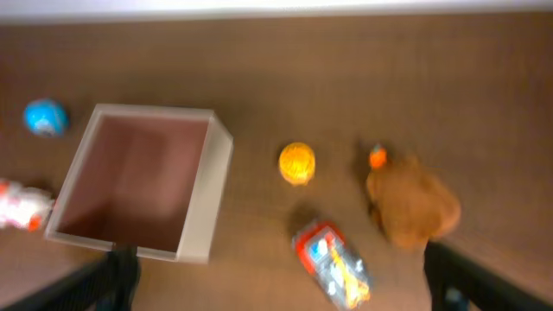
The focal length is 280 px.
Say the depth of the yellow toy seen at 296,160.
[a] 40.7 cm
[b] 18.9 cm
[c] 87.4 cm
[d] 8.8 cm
a
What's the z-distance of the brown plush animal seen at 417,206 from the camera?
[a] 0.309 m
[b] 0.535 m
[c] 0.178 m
a
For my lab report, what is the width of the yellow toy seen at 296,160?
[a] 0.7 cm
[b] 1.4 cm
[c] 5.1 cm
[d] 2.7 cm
c
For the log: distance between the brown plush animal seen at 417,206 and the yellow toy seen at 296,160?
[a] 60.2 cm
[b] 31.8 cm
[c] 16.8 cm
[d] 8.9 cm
c
